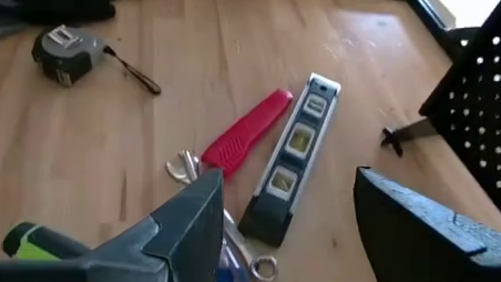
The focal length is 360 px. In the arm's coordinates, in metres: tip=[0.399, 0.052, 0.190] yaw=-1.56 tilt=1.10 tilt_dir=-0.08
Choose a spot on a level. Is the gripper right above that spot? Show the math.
Level: at (295, 153)
Going straight down, the gripper lands: below the image
Error right in the image ~ 0.061 m
Error up in the image ~ 0.158 m
Image right, in the arm's axes = (cos(yaw), sin(yaw)) = (cos(-1.56), sin(-1.56)) = (0.011, -1.000)
Image up, in the arm's axes = (-sin(yaw), cos(yaw)) = (1.000, 0.011)
Move = error right * image right + error up * image up = 0.061 * (0.011, -1.000) + 0.158 * (1.000, 0.011) = (0.159, -0.059) m
Target = tip + move = (0.399, 0.052) + (0.159, -0.059) = (0.558, -0.007) m
Distance to move = sqrt(0.159**2 + (-0.059)**2) = 0.170 m
Lined up (within 0.02 m)? 0.170 >= 0.02, so no
